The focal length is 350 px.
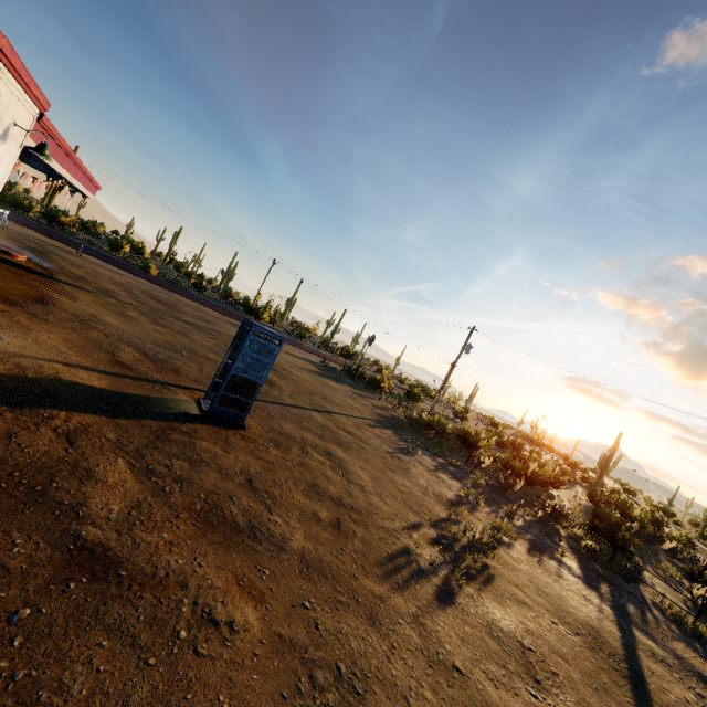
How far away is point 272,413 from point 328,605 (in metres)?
7.77

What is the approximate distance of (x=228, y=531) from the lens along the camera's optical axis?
5414 mm

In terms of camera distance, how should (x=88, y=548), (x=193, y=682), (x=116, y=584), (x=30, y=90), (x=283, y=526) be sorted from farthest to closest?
(x=30, y=90) → (x=283, y=526) → (x=88, y=548) → (x=116, y=584) → (x=193, y=682)

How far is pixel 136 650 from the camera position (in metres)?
3.21

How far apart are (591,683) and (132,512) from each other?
8281 mm

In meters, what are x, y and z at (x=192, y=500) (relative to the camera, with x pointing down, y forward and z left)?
(2.36, 5.66, 2.58)

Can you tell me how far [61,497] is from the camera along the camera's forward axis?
4.44 meters

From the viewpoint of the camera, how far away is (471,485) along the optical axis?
16172 mm

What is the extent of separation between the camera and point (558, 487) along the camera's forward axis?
88.5ft

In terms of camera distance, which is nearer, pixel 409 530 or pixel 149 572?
pixel 149 572

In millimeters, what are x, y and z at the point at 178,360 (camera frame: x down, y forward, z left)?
(259, 12734, 6307)

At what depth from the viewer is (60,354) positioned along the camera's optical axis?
27.7 feet

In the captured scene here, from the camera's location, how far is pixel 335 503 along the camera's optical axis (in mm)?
8102

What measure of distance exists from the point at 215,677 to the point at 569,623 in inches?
331

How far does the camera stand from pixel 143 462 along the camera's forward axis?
5992 mm

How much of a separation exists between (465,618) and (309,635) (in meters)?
3.43

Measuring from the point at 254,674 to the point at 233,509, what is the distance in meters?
2.69

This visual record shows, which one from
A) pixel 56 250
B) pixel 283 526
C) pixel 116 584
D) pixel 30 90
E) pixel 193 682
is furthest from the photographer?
pixel 56 250

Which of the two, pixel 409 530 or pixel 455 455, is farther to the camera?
pixel 455 455

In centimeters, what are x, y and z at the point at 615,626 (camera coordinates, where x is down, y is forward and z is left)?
(705, 912, -677)

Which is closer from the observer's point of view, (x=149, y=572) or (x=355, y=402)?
(x=149, y=572)

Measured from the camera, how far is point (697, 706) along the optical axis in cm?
735

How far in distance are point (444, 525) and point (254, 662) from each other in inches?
298
